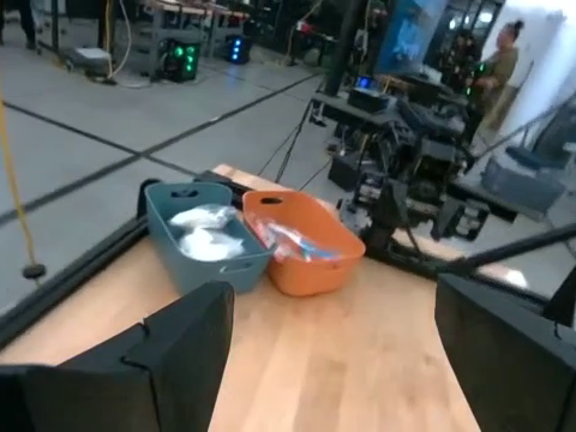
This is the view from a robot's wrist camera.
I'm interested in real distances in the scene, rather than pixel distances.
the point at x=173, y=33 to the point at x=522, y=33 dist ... 12.4 feet
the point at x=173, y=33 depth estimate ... 14.6 feet
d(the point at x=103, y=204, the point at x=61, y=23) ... 11.1 feet
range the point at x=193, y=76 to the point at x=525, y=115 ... 12.7 feet
